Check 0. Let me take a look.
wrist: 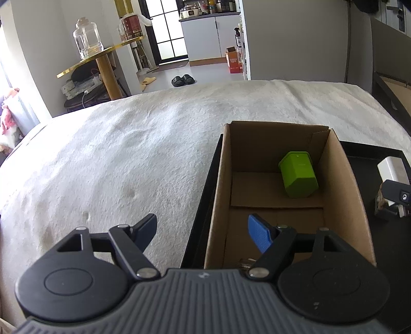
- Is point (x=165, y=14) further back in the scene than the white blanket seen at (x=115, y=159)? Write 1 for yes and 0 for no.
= 1
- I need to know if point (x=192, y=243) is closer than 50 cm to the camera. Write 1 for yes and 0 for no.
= 1
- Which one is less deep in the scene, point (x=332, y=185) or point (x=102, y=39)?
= point (x=332, y=185)
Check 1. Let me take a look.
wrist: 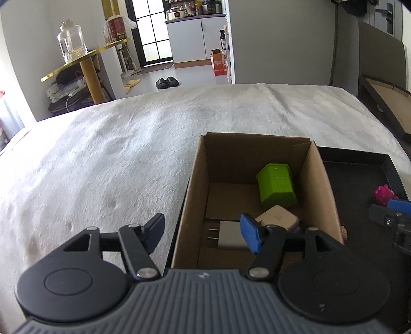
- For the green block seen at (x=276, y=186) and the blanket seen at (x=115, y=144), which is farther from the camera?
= blanket
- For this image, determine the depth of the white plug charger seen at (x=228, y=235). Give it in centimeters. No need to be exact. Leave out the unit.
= 21
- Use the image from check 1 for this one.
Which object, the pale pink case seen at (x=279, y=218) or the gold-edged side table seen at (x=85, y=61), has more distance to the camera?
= gold-edged side table
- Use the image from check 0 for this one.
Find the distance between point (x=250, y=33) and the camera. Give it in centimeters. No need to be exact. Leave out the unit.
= 110
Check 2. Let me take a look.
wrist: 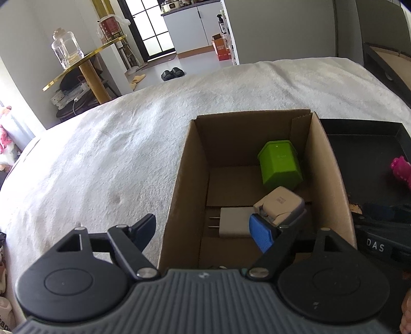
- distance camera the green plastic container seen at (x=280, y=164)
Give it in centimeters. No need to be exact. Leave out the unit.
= 20
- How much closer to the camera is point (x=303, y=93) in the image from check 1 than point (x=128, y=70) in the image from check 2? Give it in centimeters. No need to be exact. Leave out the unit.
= 206
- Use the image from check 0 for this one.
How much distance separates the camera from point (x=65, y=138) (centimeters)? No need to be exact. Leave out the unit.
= 57
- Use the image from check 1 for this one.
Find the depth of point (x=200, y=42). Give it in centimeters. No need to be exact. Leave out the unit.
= 209
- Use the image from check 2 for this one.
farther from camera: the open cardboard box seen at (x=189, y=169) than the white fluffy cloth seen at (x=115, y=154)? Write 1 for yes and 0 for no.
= 0
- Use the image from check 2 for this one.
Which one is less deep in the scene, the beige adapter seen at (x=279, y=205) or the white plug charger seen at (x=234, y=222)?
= beige adapter
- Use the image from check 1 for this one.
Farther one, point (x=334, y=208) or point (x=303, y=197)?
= point (x=303, y=197)
